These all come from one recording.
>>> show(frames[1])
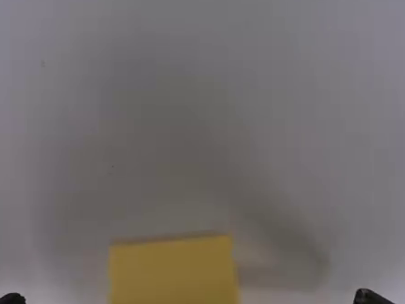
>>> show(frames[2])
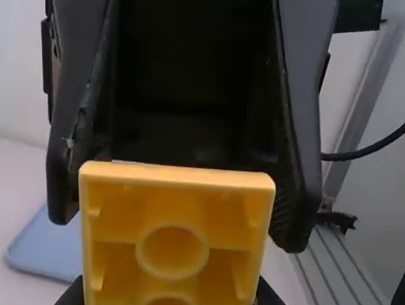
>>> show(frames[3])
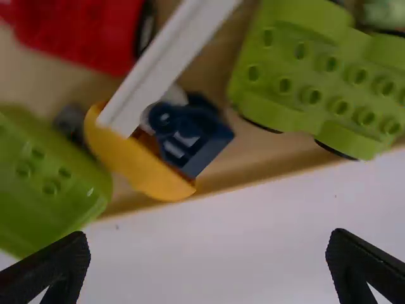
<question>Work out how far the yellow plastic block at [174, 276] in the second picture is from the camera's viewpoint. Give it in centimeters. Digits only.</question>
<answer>7.2</answer>
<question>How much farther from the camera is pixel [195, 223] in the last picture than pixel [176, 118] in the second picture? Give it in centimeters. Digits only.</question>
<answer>3.7</answer>
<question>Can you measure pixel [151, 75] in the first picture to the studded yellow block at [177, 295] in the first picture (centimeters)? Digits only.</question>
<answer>5.1</answer>
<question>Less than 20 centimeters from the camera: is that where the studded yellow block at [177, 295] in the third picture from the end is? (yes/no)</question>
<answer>Yes</answer>
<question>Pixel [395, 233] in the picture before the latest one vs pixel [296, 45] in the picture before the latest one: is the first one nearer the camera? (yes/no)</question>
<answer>No</answer>
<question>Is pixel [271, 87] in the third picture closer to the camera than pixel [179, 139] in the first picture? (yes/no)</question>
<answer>No</answer>
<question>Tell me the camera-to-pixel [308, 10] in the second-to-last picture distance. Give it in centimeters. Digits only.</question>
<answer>11.9</answer>
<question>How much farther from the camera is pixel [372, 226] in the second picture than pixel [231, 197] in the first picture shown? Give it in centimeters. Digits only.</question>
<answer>96.0</answer>
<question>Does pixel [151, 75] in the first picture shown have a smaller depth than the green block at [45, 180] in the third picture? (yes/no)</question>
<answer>Yes</answer>
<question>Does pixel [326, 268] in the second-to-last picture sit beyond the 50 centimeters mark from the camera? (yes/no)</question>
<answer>Yes</answer>
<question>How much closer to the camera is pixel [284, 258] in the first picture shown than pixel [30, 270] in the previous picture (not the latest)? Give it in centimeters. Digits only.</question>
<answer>43.4</answer>
